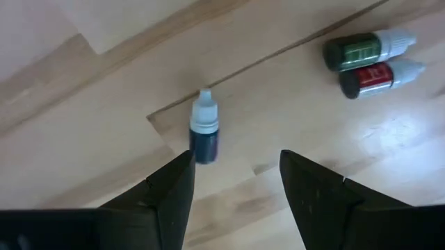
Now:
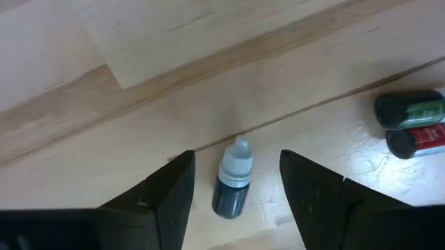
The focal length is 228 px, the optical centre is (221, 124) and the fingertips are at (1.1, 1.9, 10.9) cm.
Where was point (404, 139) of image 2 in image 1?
[351, 80]
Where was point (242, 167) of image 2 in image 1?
[209, 114]
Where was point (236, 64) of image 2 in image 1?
[191, 25]
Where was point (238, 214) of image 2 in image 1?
[213, 160]
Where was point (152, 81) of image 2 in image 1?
[122, 45]
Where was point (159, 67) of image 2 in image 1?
[125, 32]
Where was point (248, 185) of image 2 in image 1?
[218, 131]
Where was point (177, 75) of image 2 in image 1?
[142, 38]
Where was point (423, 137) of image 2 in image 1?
[366, 77]
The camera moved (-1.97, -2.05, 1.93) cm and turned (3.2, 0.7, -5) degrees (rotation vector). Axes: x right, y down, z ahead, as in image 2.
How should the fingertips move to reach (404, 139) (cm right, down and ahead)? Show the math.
Same point in image 1: (351, 80)
Lens distortion: small
Without the rotation = (351, 80) rotated by (-3.2, -0.7, 5) degrees = (349, 104)
Parallax in x = 349 - 404 = -55 px
Pixels from centre = 349 - 221 = 128 px
Depth = (focal length * move right - pixels from centre * move ahead) / parallax = (228 * (-1.97) - 128 * 1.93) / (-55) = (-449.16 - 247.04) / (-55) = -696.2 / (-55) = 12.7 cm
Right of the camera ≈ 10.4 cm
Down from the camera ≈ 0.9 cm
Offset = (right, down, depth) - fingertips = (10.4, 0.9, 12.7) - (1.1, 1.9, 10.9) = (9.3, -1.0, 1.8) cm
Would closing now pinch that exact spot? no
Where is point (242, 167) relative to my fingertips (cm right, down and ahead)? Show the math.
Same point in image 1: (209, 114)
Lens distortion: small
Without the rotation = (209, 114) rotated by (-3.2, -0.7, 5) degrees = (207, 126)
Parallax in y = 126 - 167 = -41 px
Pixels from centre = 126 - 124 = 2 px
Depth = (focal length * move down - pixels from centre * move ahead) / parallax = (228 * (-2.05) - 2 * 1.93) / (-41) = (-467.4 - 3.86) / (-41) = -471.26 / (-41) = 11.5 cm
Right of the camera = (x - centre x) * depth / focal length = (242 - 221) * 11.5 / 228 = 1.1 cm
Down from the camera = (y - centre y) * depth / focal length = (167 - 124) * 11.5 / 228 = 2.2 cm
Offset = (right, down, depth) - fingertips = (1.1, 2.2, 11.5) - (1.1, 1.9, 10.9) = (0.0, 0.3, 0.6) cm
Would closing now pinch that exact spot? yes
